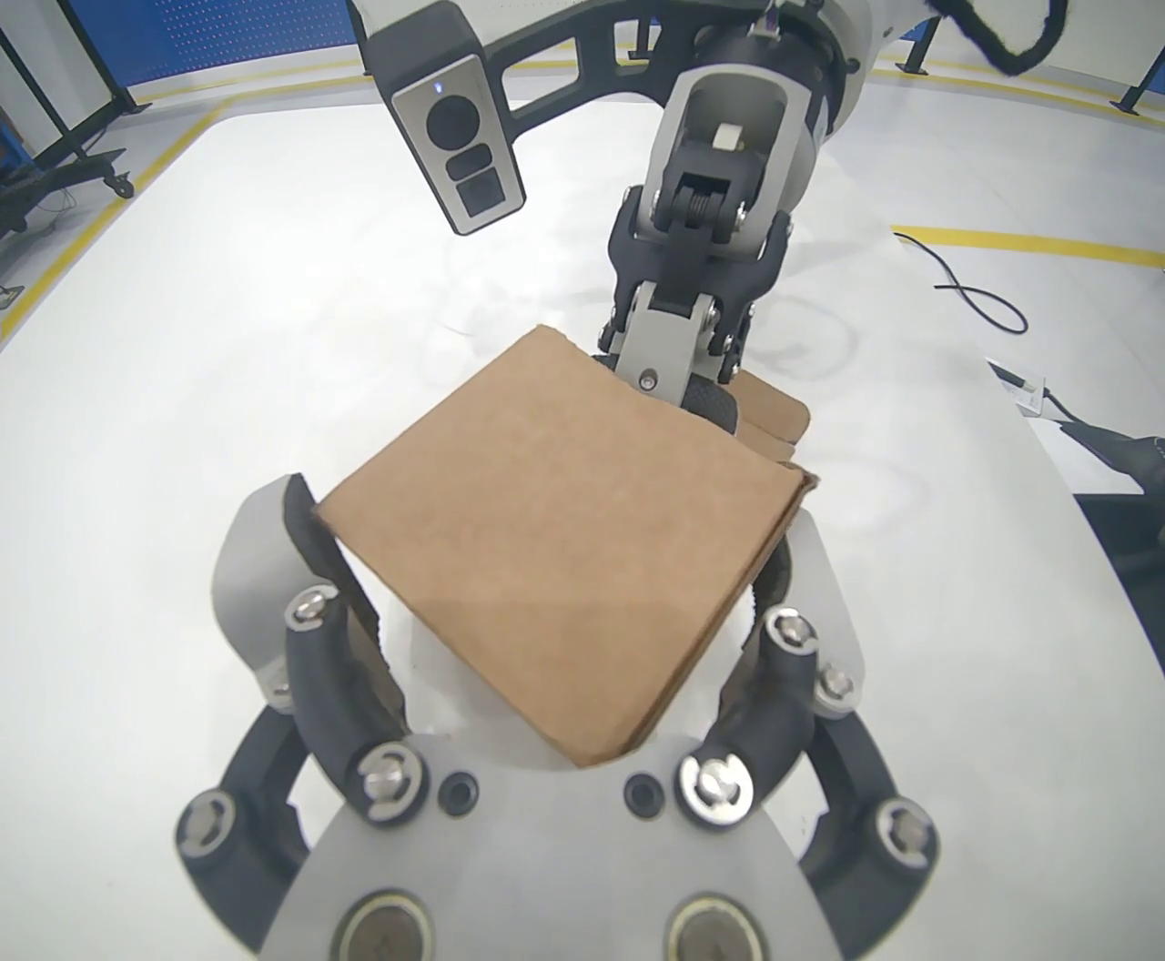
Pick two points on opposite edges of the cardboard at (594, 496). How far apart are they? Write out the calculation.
Actual size ~ 8.3 cm
Edge pixels: (470, 379), (724, 619)
Size in the image = sqrt((724 - 470)**2 + (619 - 379)**2) = 349 px
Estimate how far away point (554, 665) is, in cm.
8.7
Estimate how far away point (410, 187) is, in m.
0.326
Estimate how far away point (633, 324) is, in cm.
11.9
